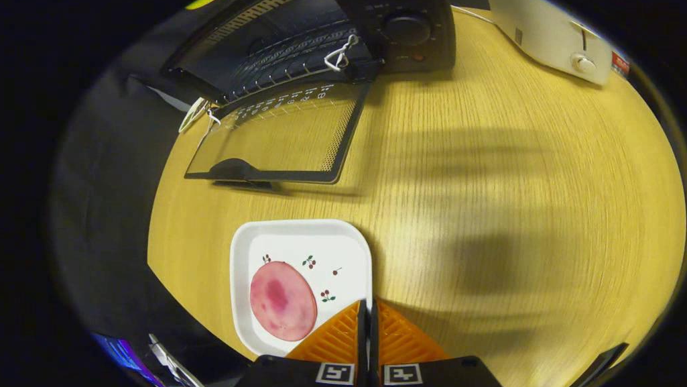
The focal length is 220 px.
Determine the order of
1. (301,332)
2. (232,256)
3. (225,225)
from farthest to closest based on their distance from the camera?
(225,225)
(232,256)
(301,332)

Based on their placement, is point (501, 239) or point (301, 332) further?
point (301, 332)

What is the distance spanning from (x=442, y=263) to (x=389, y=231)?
4.8cm

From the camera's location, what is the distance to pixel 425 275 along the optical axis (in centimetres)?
13.6

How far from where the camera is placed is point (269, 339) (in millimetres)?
167

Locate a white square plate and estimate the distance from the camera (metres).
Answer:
[342, 252], 0.165 metres

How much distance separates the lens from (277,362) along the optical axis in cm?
5.8

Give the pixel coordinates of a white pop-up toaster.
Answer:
[553,35]

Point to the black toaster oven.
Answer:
(402, 24)

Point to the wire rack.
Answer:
(295, 53)

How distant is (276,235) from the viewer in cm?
19.7

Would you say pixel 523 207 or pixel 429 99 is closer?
pixel 523 207

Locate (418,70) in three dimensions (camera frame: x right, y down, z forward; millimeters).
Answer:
(66, -143, 176)

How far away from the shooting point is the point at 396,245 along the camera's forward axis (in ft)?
0.500

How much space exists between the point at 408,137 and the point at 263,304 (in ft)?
0.721

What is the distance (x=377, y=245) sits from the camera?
0.159 meters

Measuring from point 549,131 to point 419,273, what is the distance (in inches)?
6.89

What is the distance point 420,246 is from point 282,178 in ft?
0.367

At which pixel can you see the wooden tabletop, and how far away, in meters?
(509, 204), 0.121 meters

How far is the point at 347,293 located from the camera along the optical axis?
0.501ft

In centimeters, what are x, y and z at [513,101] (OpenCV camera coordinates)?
(14.0, -10.1, 13.3)

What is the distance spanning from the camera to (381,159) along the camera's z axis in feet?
0.576
